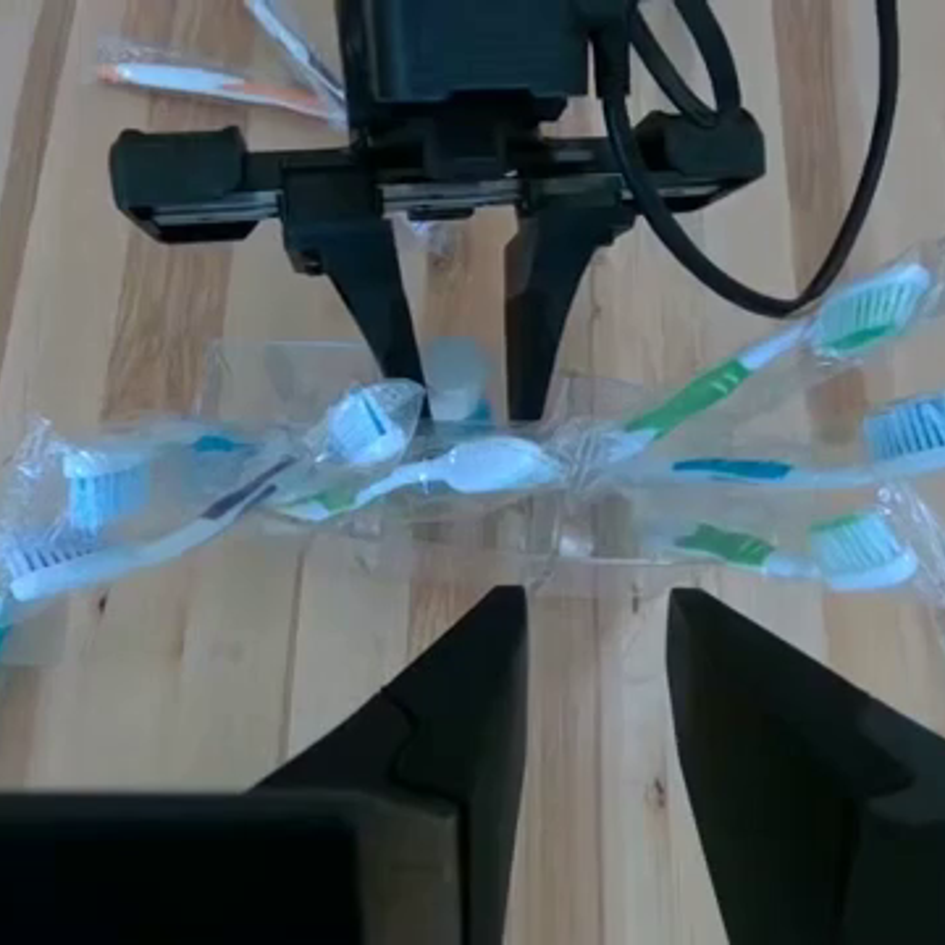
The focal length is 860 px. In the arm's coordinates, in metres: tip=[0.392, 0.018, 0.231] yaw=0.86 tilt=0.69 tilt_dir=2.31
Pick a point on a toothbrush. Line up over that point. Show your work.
Toothbrush: pixel (158, 77)
Where the gripper would land: (486, 713)
Gap right in the picture ≈ -0.159 m
Gap up in the picture ≈ 0.286 m
Picture right, in the arm's axes = (cos(yaw), sin(yaw)) = (cos(0.86), sin(0.86)) = (0.652, 0.758)
Picture up, in the arm's axes = (-sin(yaw), cos(yaw)) = (-0.758, 0.652)
Move = gap right * picture right + gap up * picture up = -0.159 * (0.652, 0.758) + 0.286 * (-0.758, 0.652) = (-0.320, 0.066) m
New position = tip + move = (0.392, 0.018) + (-0.320, 0.066) = (0.072, 0.084) m
Distance to move = sqrt((-0.320)^2 + 0.066^2) = 0.327 m
Lined up before moving (within 0.02 m)? 0.327 >= 0.02, so no
